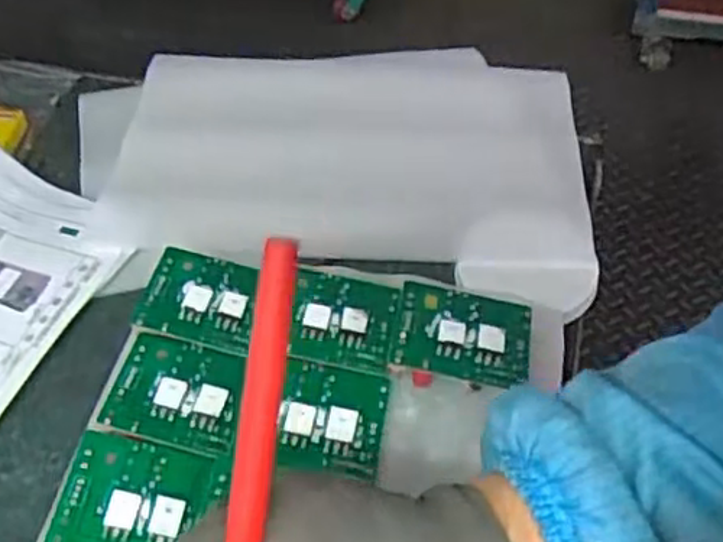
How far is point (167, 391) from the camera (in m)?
0.512
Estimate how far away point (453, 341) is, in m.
0.522
